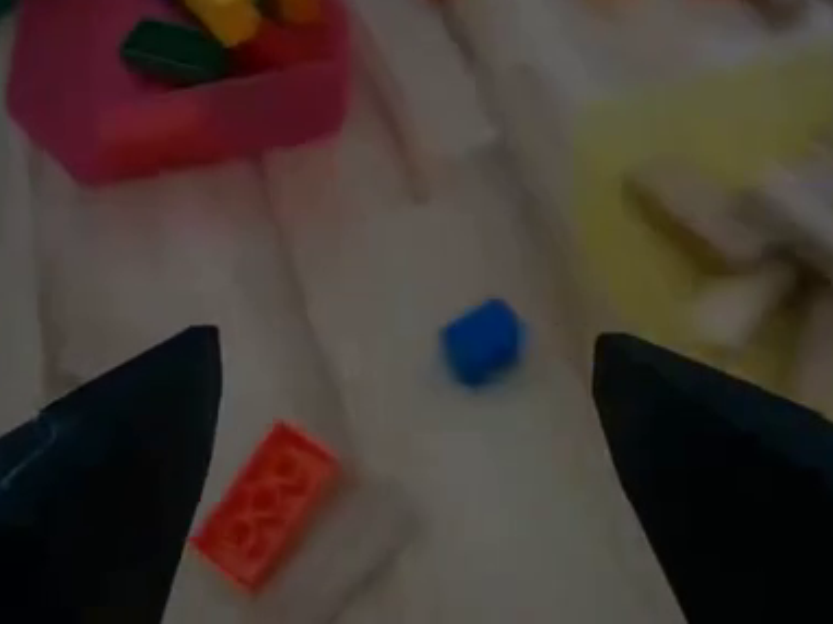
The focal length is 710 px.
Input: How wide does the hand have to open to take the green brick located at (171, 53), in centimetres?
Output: The green brick located at (171, 53): about 3.5 centimetres.
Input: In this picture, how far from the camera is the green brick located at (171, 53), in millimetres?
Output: Around 437 millimetres.
